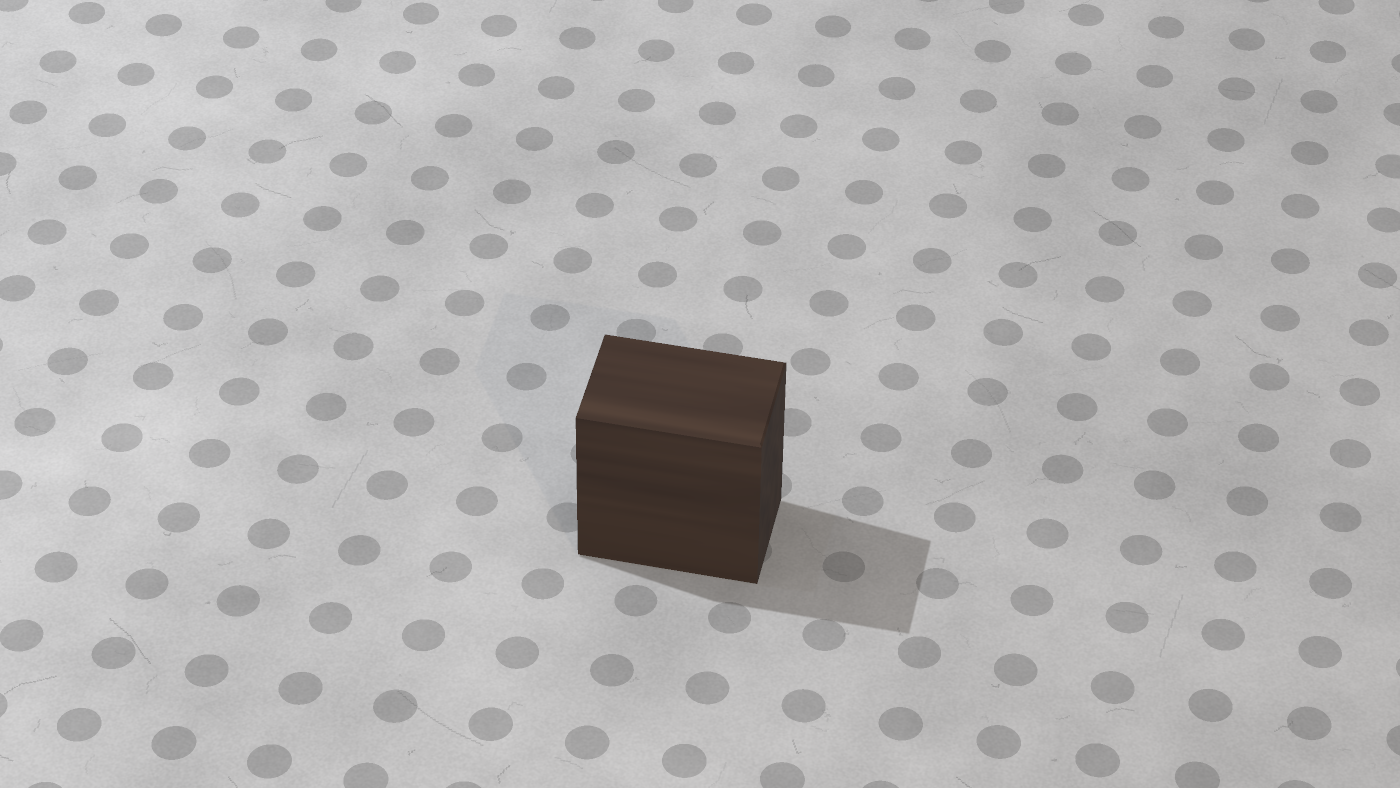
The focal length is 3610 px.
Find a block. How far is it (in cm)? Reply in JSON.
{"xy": [680, 458], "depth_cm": 79.8}
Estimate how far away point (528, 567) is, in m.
0.82
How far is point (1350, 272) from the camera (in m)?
0.90
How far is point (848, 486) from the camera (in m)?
0.84
